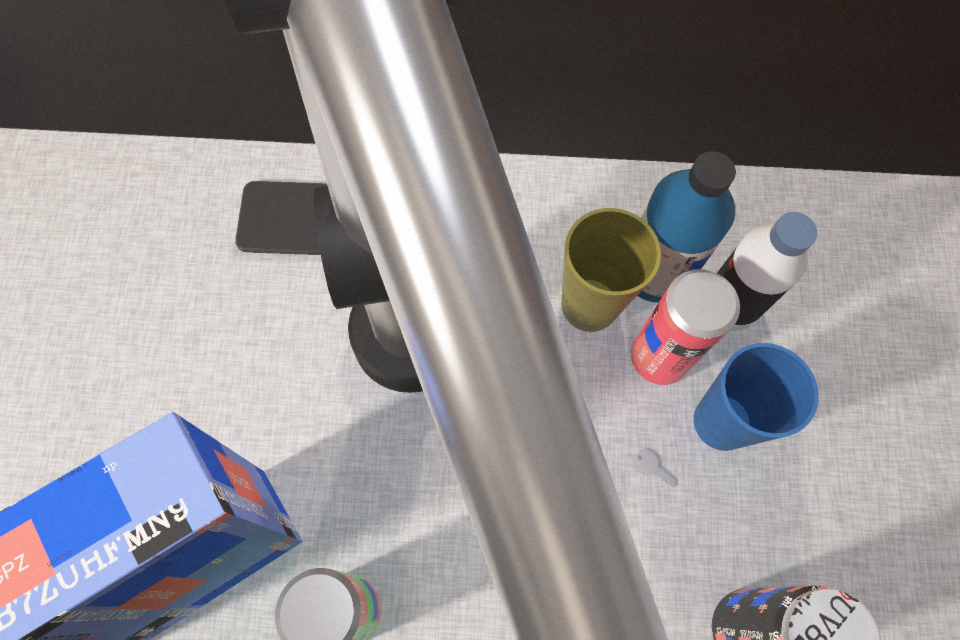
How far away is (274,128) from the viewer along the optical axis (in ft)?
5.14

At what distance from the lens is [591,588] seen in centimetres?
28.8

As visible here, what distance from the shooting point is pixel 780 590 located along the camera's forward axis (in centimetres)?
50.8

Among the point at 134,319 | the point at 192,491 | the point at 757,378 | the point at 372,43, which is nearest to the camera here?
the point at 372,43

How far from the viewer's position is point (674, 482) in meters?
0.63

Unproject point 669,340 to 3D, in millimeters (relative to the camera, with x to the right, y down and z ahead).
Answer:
(141, 15, 572)

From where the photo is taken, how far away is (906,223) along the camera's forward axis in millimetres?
725

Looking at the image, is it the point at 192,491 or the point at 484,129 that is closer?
the point at 484,129

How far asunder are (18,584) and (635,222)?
464 mm

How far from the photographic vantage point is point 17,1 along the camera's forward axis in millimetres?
1665

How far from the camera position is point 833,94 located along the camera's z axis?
1.62 meters

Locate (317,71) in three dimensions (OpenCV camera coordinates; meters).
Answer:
(-0.059, -0.091, 0.280)

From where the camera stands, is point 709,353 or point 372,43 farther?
point 709,353

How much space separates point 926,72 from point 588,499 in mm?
1749

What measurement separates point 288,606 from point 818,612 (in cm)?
32.1

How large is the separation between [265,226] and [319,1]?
45.3cm

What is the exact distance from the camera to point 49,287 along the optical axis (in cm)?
68.4
